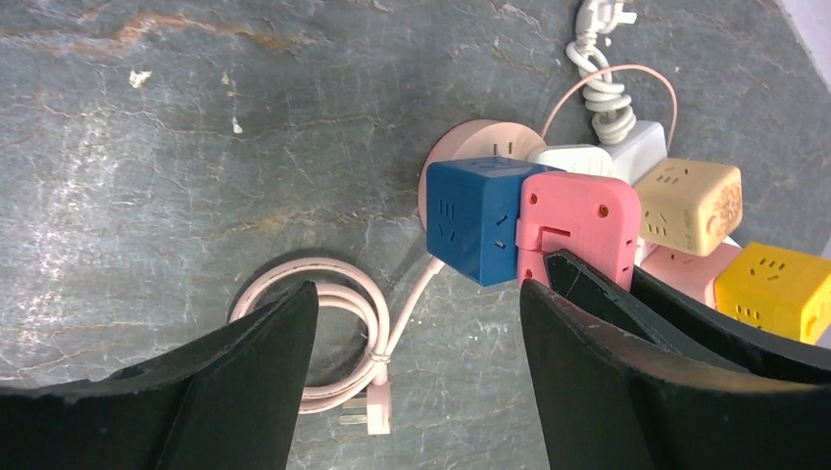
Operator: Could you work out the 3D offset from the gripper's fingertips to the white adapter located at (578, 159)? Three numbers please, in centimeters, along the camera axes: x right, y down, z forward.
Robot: (10.4, -6.9, 12.6)
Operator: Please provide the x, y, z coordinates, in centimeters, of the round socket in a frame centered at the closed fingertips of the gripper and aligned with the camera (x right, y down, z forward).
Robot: (4.1, -8.2, 12.1)
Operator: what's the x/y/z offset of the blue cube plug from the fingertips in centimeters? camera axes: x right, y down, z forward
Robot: (2.8, -4.3, 6.0)
